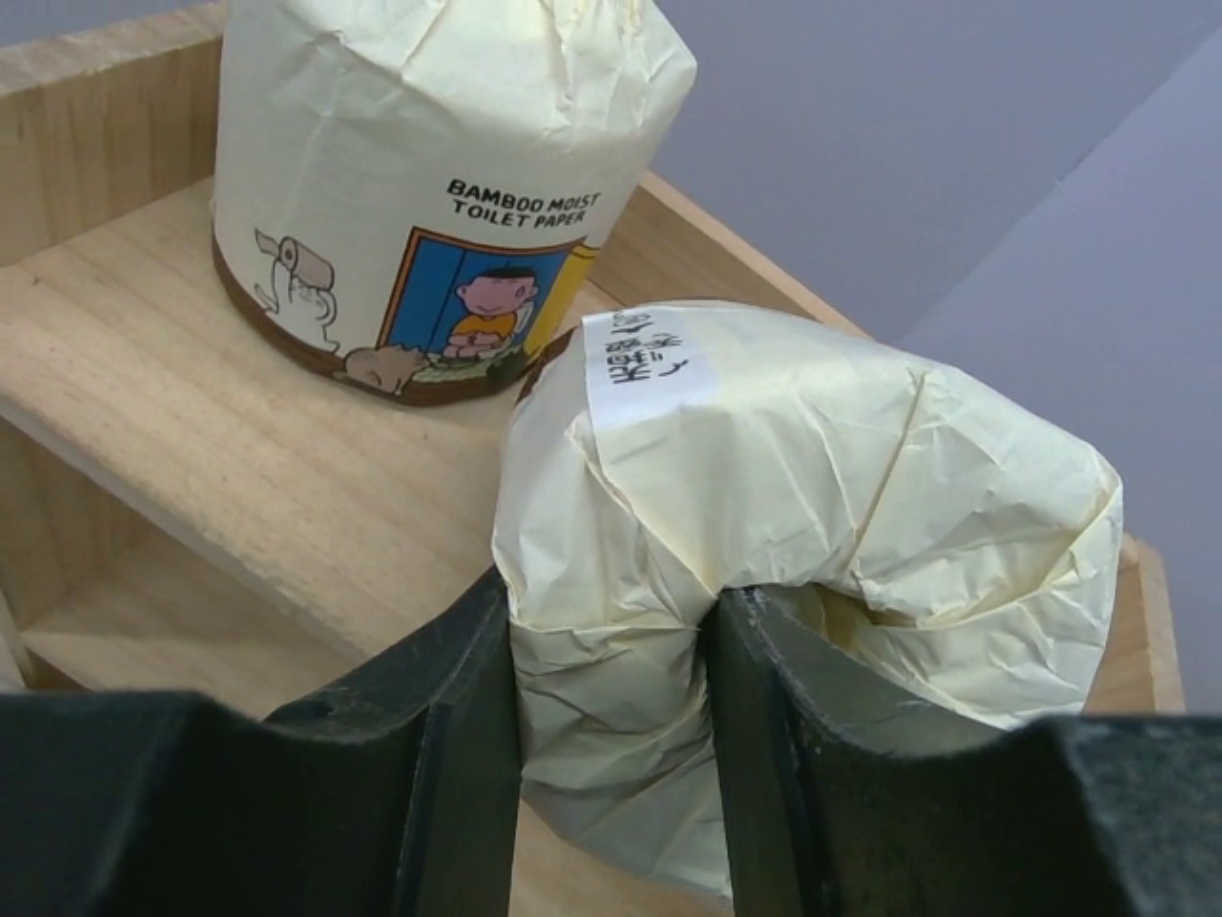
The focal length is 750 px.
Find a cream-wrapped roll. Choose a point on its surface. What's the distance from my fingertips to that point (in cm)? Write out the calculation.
Where the fingertips would meet: at (619, 560), depth ~ 14.9 cm
Cream-wrapped roll: at (430, 161), depth ~ 17.2 cm
Forward = object depth - fingertip depth = 17.2 - 14.9 = 2.3 cm
Right of the fingertips ~ -4.4 cm
Down from the fingertips ~ -8.9 cm
Straight-line distance = sqrt(forward**2 + right**2 + down**2) = sqrt(2.3**2 + (-4.4)**2 + (-8.9)**2) = 10.2 cm
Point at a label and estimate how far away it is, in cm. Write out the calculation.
Location: (646, 367)
Edge pixels: (587, 374), (702, 355)
Size in the image = sqrt((702 - 587)**2 + (374 - 355)**2) = 117 px
Real size ~ 2.1 cm
Distance from the camera = focal length * real size / size in the image = 750 * 2.1 / 117 = 13.5 cm
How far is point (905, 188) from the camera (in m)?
0.460
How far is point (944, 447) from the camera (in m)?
0.127
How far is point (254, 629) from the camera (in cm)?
39.3
